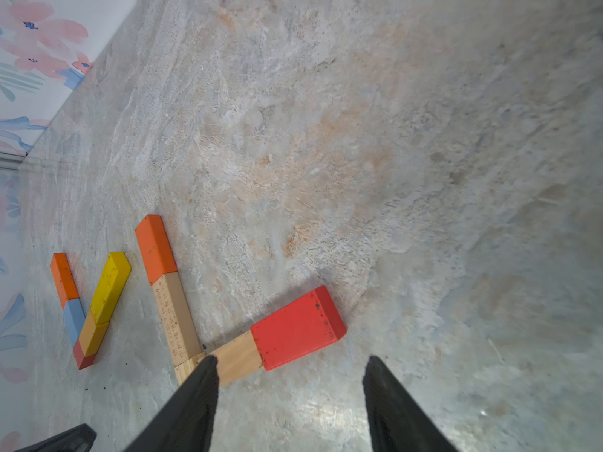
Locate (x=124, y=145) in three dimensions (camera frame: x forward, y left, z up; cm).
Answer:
(30.2, 21.6, 9.1)

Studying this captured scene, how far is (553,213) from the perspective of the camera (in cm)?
11.0

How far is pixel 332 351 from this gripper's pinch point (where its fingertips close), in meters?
0.074

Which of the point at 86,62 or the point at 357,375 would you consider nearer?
the point at 357,375

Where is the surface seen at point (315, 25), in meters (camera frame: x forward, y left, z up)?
(0.167, -0.009, 0.123)

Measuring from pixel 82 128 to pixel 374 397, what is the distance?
0.493m

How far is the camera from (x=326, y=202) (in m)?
0.163

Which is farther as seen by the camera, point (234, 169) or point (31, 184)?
point (31, 184)

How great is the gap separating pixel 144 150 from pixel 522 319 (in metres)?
0.338

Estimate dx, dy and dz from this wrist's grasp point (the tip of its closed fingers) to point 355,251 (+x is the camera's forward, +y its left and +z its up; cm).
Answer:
(5.8, -3.5, 3.6)

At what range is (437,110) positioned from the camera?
13.1cm

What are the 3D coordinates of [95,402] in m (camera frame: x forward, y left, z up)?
(0.340, 0.284, -0.227)

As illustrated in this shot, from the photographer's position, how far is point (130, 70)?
29.4 centimetres

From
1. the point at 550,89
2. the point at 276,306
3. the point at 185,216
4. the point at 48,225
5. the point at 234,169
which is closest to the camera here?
the point at 550,89

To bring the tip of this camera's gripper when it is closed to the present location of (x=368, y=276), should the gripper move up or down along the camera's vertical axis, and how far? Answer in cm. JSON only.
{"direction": "up", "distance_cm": 2.3}

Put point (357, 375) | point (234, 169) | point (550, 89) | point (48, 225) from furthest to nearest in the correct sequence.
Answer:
1. point (48, 225)
2. point (234, 169)
3. point (357, 375)
4. point (550, 89)

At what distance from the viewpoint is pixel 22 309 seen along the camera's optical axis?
579 millimetres

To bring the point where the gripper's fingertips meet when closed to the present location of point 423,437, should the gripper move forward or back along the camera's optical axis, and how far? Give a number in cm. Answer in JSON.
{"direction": "back", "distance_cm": 3.5}

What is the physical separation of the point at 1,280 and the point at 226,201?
0.737 m

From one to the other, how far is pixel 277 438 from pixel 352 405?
2.72 inches

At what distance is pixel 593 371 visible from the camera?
0.340ft

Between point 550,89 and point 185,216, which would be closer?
point 550,89

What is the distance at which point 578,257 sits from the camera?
0.347 feet

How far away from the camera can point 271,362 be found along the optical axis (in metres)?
0.168

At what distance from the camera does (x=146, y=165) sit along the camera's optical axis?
0.274 m

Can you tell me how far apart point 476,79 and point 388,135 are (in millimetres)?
44

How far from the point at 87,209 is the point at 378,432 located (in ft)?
1.456
